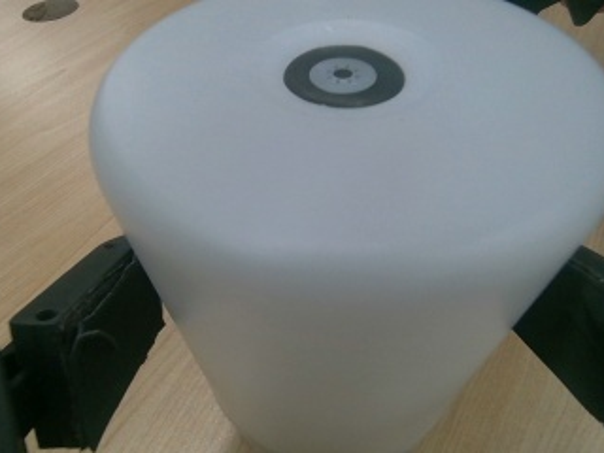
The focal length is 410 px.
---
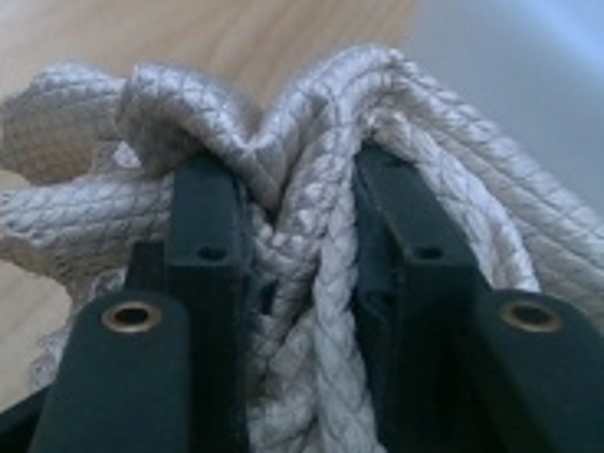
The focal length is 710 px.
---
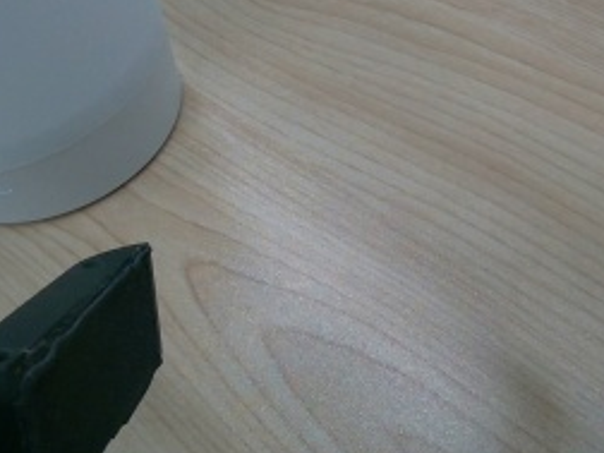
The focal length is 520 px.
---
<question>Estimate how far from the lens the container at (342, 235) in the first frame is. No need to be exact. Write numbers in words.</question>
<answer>four centimetres</answer>
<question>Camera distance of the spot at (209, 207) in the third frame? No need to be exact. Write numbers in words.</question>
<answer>fifteen centimetres</answer>
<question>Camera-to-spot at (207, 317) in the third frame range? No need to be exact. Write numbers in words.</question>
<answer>thirteen centimetres</answer>
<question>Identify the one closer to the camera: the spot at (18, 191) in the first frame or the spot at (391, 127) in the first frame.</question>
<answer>the spot at (391, 127) in the first frame</answer>
